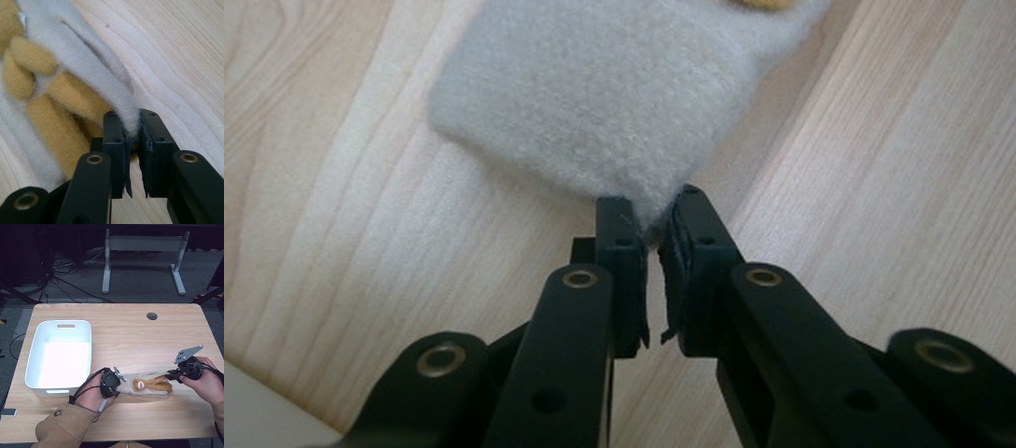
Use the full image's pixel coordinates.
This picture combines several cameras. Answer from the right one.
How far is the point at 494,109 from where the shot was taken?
110 millimetres

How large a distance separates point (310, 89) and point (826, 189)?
173 millimetres

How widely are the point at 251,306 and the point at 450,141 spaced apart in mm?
79

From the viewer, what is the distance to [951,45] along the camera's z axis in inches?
5.53

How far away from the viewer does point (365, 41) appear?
0.442 ft

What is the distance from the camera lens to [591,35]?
10.3 cm

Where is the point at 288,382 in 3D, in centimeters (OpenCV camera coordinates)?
(-10.1, 4.8, 12.2)

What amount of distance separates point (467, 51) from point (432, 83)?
0.03 meters

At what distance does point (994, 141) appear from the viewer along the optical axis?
0.14 m

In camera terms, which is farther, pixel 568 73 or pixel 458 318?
pixel 458 318

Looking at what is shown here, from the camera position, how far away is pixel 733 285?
0.242 feet

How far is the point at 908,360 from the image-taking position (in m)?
0.06

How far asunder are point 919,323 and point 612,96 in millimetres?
121

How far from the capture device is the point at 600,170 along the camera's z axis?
0.10m

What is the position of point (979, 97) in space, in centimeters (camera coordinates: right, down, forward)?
(12.4, -4.4, 13.9)

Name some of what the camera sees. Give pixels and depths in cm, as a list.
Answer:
- fleece (598, 104): 10.4 cm

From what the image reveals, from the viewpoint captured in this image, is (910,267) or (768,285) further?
(910,267)
